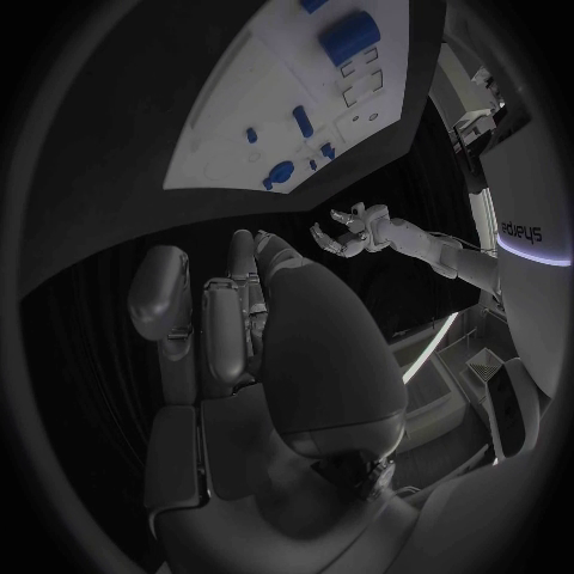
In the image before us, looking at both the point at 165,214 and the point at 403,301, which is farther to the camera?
the point at 403,301

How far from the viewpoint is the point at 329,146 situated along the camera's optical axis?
0.950ft

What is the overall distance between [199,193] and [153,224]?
0.109m

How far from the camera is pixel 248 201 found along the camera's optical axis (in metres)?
0.419

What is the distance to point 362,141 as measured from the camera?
13.22 inches

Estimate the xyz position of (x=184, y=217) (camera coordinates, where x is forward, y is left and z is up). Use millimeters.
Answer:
(311, 220, 124)

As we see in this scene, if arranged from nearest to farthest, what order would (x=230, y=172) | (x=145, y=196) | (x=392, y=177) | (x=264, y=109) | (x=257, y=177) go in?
(x=264, y=109)
(x=145, y=196)
(x=230, y=172)
(x=257, y=177)
(x=392, y=177)

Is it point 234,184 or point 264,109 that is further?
point 234,184

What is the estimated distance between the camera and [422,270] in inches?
42.65

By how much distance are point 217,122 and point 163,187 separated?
12.6 centimetres

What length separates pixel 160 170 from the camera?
0.538 ft

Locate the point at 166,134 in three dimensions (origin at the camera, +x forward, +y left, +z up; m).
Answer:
(0.125, 0.133, 0.140)

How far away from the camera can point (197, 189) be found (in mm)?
257

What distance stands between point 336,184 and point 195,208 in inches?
22.08

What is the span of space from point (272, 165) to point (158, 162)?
0.713 feet

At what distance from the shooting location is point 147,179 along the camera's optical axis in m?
0.161

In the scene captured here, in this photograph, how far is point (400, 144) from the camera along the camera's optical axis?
40.3 centimetres

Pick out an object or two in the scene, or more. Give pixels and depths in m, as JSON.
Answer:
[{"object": "board", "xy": [300, 109], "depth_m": 0.167}]
